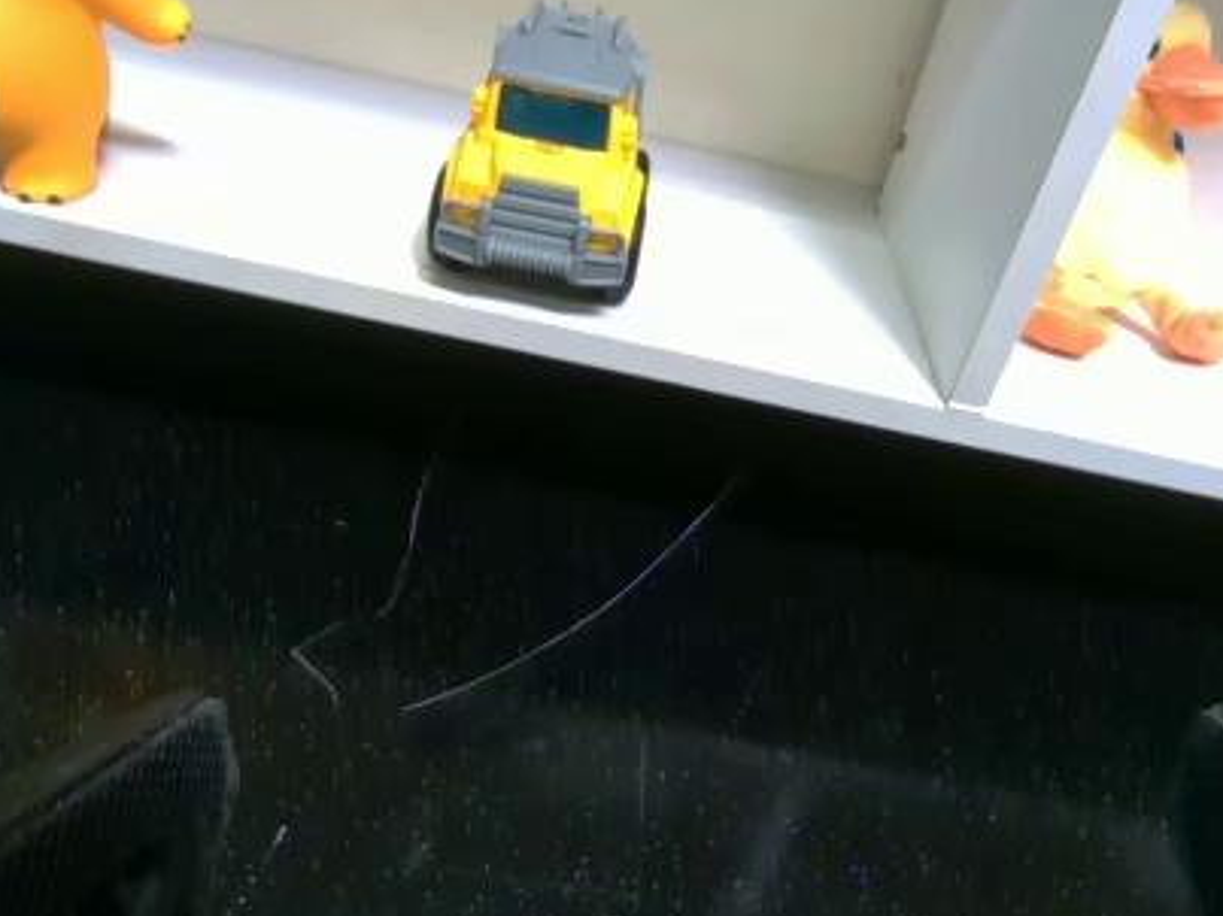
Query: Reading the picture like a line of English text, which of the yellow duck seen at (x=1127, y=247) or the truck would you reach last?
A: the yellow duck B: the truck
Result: A
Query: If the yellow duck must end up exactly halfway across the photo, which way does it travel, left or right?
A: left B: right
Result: A
